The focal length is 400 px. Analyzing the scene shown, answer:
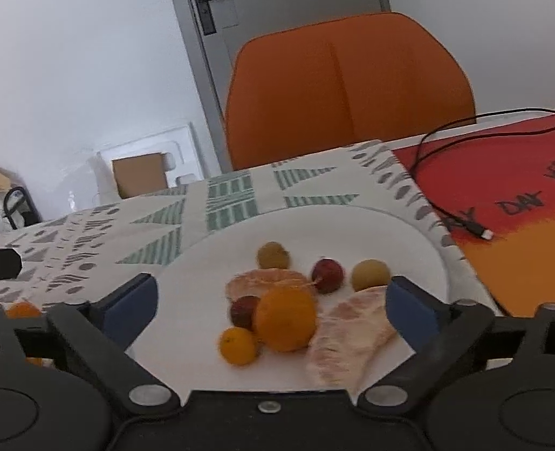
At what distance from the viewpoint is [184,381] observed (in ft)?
0.752

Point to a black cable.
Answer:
(457,217)

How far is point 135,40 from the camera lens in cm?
149.0

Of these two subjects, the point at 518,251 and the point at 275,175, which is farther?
the point at 275,175

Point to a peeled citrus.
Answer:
(266, 283)

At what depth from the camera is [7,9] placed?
1.336 m

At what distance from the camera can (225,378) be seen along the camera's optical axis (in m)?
0.240

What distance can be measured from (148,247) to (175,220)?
5.1 cm

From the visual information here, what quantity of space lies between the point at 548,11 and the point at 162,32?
1.417 m

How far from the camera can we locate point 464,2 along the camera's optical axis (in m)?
0.943

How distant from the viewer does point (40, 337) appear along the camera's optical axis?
7.7 centimetres

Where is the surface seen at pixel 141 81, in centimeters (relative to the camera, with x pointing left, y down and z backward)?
(58.4, -60.8, -157.7)

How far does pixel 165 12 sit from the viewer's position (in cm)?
144.6

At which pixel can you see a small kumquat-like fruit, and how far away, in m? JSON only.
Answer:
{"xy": [238, 346], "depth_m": 0.240}

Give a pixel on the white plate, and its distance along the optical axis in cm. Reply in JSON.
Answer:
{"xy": [204, 259], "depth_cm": 31.9}

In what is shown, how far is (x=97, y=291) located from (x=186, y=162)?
1440 millimetres

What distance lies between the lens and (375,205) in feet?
1.249

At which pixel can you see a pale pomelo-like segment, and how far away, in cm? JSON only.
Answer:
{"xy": [347, 342], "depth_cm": 22.4}

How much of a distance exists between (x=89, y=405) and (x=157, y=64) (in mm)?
1718

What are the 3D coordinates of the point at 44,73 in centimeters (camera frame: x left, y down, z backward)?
(105.8, -66.4, -150.6)

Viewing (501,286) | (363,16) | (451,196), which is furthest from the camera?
(363,16)

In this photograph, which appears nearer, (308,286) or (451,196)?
(308,286)
